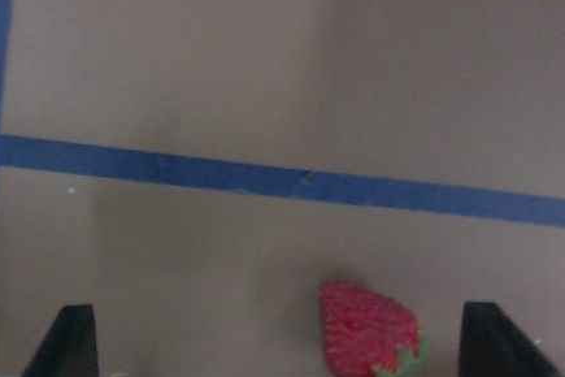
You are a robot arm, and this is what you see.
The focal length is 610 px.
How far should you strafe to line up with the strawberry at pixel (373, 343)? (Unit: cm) right by 3.1
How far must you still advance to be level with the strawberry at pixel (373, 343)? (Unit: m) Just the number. 0.022
